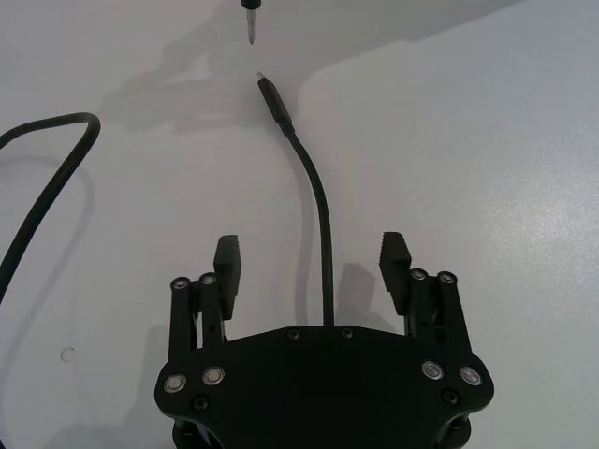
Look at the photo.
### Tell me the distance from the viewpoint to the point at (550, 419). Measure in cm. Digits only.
18.6

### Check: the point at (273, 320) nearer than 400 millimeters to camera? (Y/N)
Y.

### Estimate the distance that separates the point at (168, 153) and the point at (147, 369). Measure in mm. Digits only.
148

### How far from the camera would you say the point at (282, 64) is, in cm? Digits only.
29.3

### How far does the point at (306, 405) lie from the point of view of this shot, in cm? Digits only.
10.1

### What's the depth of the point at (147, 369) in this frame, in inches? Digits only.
8.1

